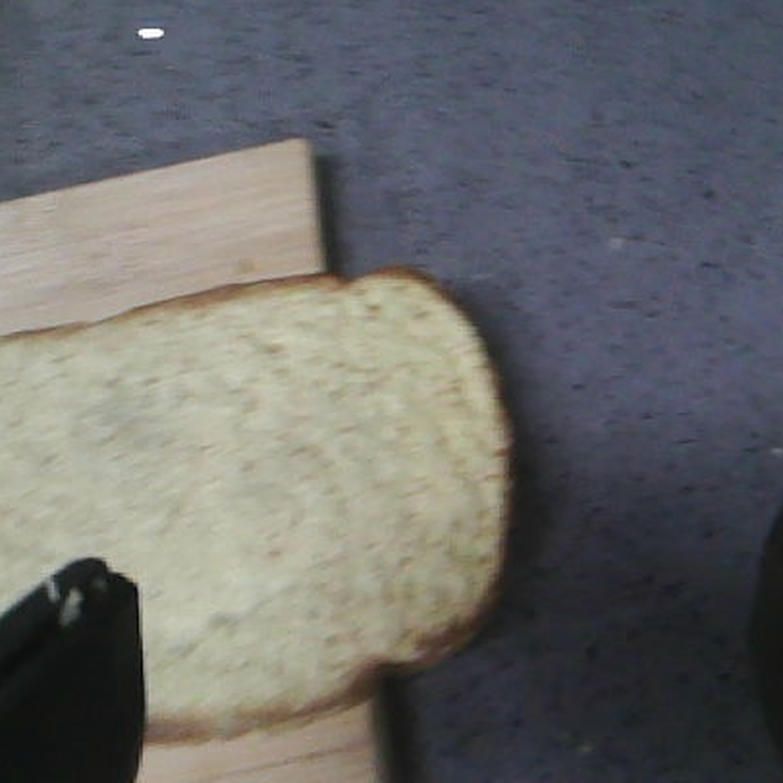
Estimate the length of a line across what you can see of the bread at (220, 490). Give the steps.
True size ≈ 11.8 cm
Edges: (201, 296), (245, 729)
Size in pixels = sqrt((245 - 201)^2 + (729 - 296)^2) = 435 px
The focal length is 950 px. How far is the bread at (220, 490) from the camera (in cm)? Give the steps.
Depth = focal length * true size / size in pixels = 950 * 11.8 / 435 = 25.8 cm
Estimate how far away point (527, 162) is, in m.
0.310
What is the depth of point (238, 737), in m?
0.233
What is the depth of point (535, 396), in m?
0.278
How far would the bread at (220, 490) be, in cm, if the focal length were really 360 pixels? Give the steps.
Depth = focal length * true size / size in pixels = 360 * 11.8 / 435 = 9.8 cm
